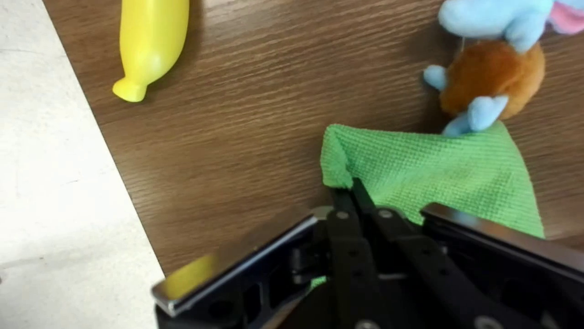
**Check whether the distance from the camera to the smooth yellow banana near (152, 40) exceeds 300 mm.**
Nope

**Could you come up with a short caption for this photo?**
Gripper reaching for a green cloth

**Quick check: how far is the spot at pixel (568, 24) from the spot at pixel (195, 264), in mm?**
198 mm

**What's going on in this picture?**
A black gripper is at a green cloth on a dark wood-grain surface, with a yellow banana-like object and a blue and brown plush toy nearby.

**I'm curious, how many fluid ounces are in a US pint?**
There are 16 US fluid ounces in a US pint.

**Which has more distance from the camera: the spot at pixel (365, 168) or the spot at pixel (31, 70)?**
The spot at pixel (31, 70)

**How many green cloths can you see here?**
There is one green cloth.

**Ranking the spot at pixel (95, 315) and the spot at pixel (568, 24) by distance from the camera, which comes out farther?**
The spot at pixel (95, 315)

